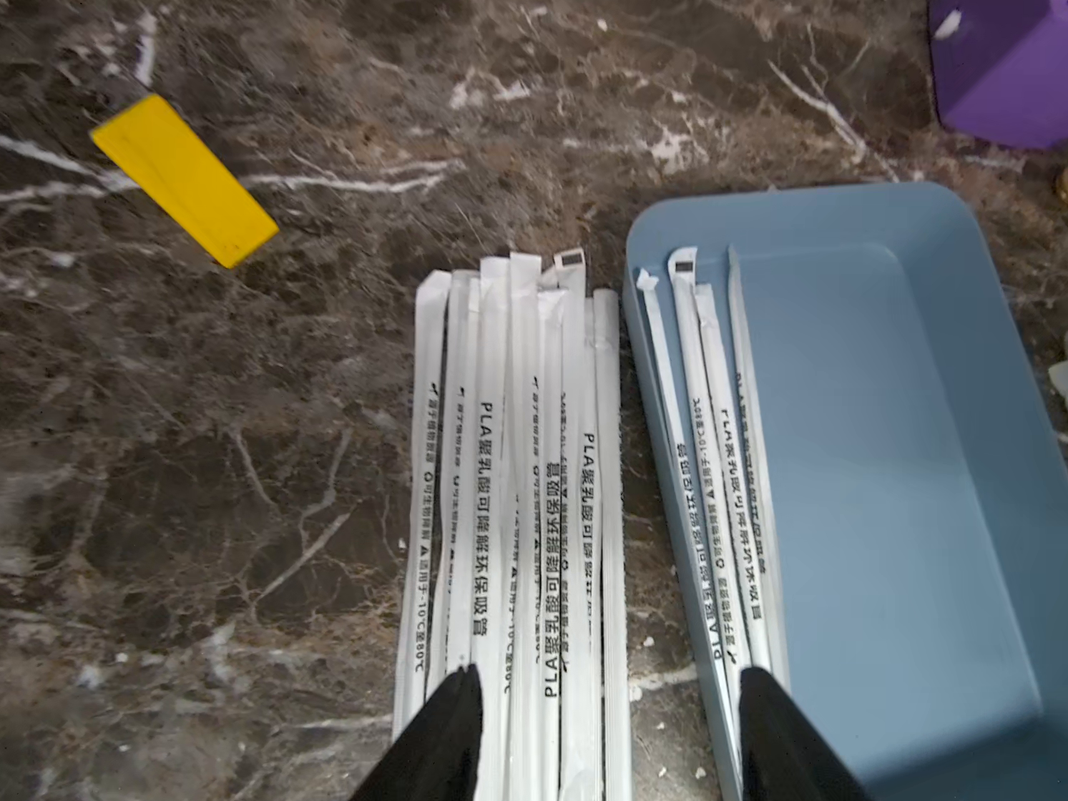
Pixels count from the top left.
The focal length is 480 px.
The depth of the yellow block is 7.9 inches.
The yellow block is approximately 1.2 inches in width.
